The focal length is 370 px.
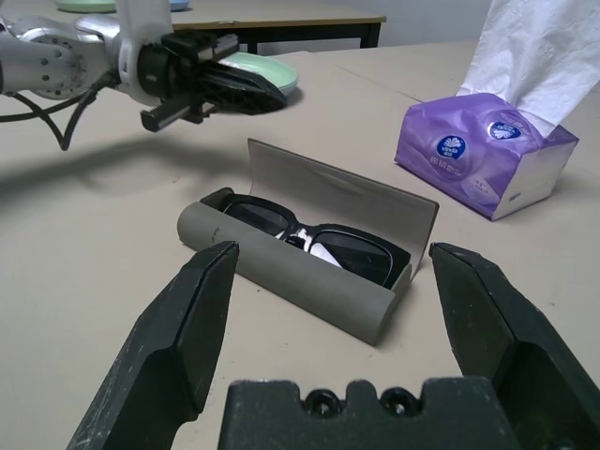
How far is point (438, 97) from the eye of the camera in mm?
588

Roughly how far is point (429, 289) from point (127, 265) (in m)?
0.199

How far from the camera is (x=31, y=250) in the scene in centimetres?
24.4

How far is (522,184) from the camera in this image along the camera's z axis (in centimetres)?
30.4

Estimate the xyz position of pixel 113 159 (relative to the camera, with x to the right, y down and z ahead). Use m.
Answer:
(-0.176, -0.062, 0.355)

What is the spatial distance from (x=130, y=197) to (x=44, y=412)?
18.0 centimetres

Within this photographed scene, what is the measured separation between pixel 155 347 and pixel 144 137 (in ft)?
1.218

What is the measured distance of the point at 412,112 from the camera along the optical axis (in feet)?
1.151

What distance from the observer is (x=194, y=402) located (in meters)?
0.086

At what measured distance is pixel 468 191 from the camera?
320 mm

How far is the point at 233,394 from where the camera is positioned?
0.062 m

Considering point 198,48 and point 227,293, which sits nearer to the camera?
point 227,293

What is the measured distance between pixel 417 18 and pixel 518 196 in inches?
64.57

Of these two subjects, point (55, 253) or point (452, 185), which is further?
point (452, 185)

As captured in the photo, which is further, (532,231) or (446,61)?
(446,61)

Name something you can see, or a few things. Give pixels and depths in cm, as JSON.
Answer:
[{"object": "sunglasses", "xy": [320, 233], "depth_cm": 24.2}, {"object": "case", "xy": [300, 282], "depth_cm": 21.6}]

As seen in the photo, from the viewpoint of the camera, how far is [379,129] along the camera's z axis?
461mm

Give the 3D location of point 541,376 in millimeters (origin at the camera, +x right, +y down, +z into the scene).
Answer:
(49, 31, 73)
